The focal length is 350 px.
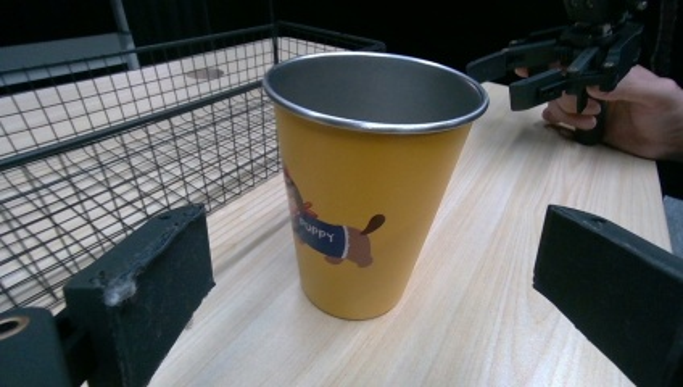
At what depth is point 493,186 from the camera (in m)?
0.284

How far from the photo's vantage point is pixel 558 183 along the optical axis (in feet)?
0.967

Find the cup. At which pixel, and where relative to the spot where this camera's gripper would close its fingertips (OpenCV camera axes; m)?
(366,181), offset (-0.002, -0.010, 0.004)

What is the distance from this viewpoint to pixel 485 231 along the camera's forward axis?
0.778 ft

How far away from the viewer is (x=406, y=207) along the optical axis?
0.127 metres

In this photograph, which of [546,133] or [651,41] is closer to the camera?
[651,41]

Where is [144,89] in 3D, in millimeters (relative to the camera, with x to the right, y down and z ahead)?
(-239, -126, 423)

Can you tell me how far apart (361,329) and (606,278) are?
0.120m

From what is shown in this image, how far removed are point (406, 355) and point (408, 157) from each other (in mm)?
101

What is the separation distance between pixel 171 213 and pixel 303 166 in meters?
0.053

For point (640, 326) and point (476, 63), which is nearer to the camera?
point (640, 326)

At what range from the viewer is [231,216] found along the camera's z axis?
23.7cm

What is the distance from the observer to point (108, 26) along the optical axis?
1855 millimetres

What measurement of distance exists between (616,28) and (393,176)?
0.999 ft

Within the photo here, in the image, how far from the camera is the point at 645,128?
31.6cm

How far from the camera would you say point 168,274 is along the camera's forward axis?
0.069m

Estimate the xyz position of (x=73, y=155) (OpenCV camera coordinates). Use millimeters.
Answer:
(-225, -31, 292)

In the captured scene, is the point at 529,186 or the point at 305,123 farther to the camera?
the point at 529,186
